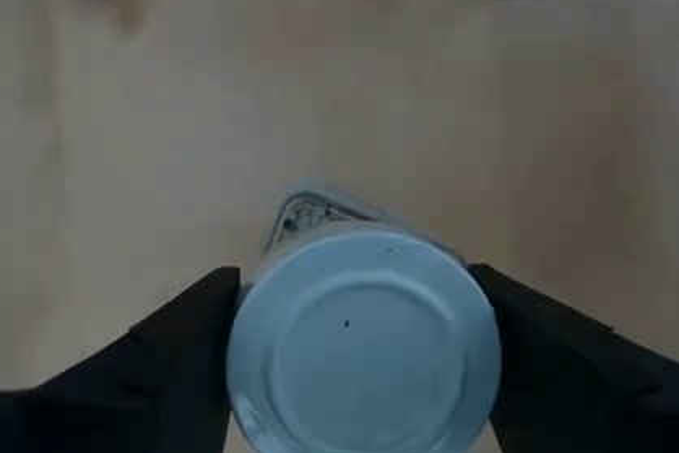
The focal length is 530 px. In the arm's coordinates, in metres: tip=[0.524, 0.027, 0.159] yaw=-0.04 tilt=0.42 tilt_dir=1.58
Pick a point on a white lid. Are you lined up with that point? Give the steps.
White lid: at (366, 351)
Where the gripper would land: (354, 287)
Gap right in the image ≈ 0.000 m
Gap up in the image ≈ -0.007 m
Image right, in the arm's axes = (cos(yaw), sin(yaw)) = (cos(-0.04), sin(-0.04)) = (0.999, -0.040)
Image up, in the arm's axes = (-sin(yaw), cos(yaw)) = (0.040, 0.999)
Move = gap right × image right + gap up × image up = 0.000 × (0.999, -0.040) + (-0.007) × (0.040, 0.999) = (0.000, -0.007) m
Goal = tip + move = (0.524, 0.027) + (0.000, -0.007) = (0.524, 0.020) m
Distance to move = √(0.000² + (-0.007)²) = 0.007 m
Lined up (within 0.02 m)? 0.007 < 0.02, so yes
